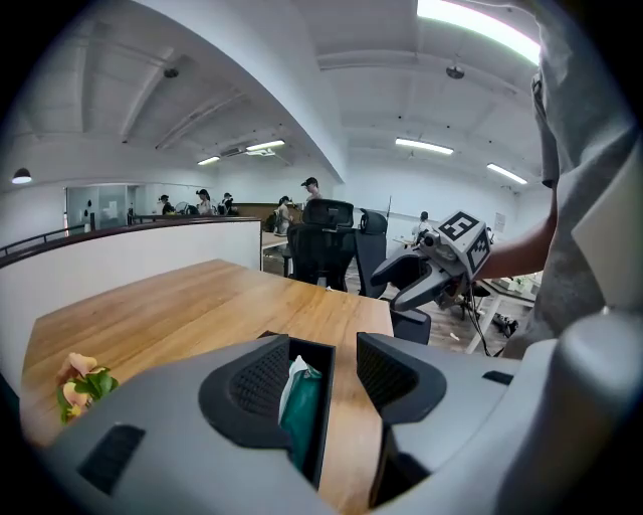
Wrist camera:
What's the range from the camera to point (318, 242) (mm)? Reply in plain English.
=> Relative to the camera, point (318, 242) sits at a depth of 1013mm.
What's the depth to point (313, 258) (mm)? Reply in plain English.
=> In camera coordinates, point (313, 258) has a depth of 1085mm.
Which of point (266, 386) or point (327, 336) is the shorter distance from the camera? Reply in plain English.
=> From the camera's viewpoint, the closer of point (266, 386) and point (327, 336) is point (266, 386).
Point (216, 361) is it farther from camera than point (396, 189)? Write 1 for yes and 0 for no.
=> 0
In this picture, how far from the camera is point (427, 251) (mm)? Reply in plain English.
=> Point (427, 251) sits 231mm from the camera.
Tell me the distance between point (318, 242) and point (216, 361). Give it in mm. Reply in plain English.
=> From point (318, 242) to point (216, 361) it is 965mm.
